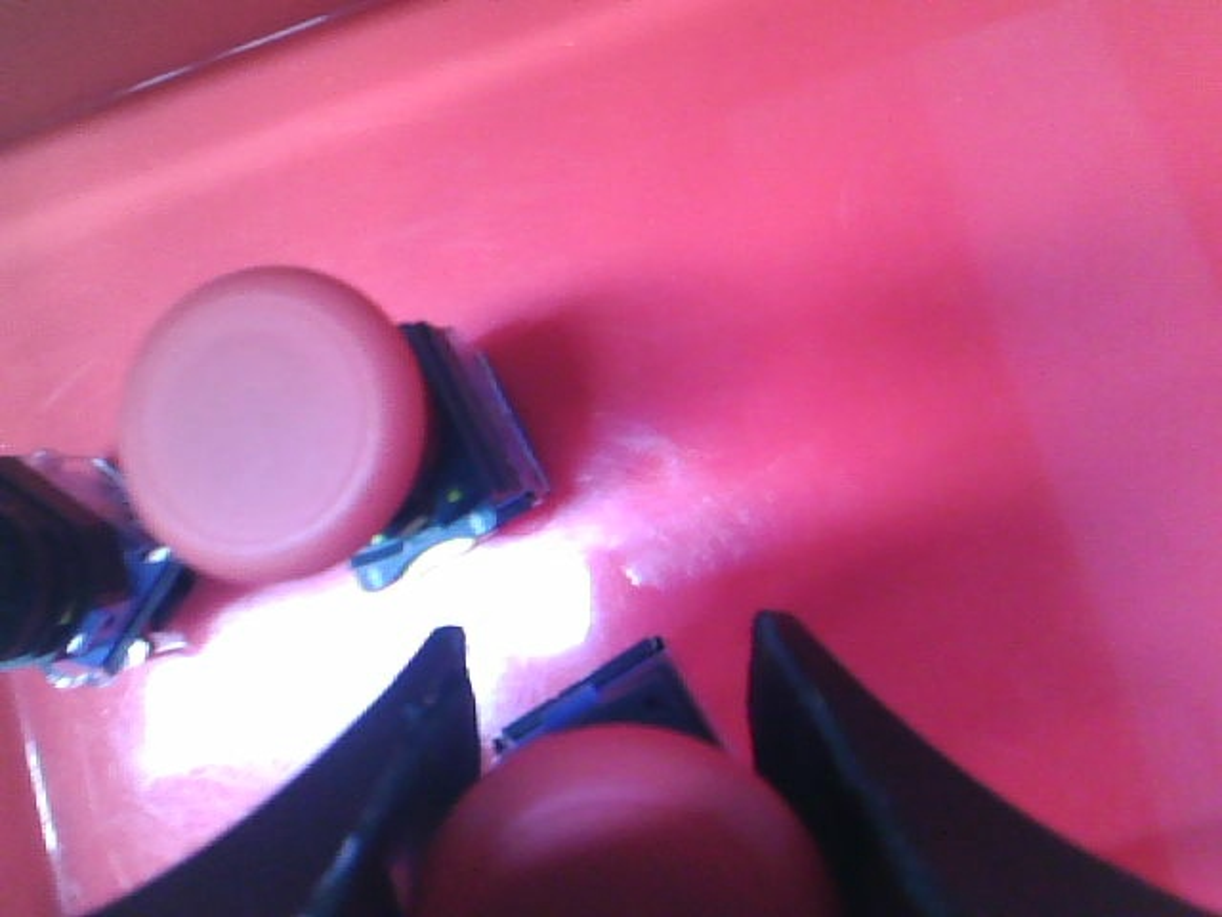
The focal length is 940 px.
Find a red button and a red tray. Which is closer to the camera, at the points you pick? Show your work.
Red button: pixel (611, 824), depth ≈ 8.1 cm
Red tray: pixel (860, 287), depth ≈ 17.7 cm
Comparison: 8.1 < 17.7
Answer: red button
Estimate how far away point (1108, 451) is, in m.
0.169
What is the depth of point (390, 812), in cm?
7.4
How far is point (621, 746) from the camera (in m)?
0.087
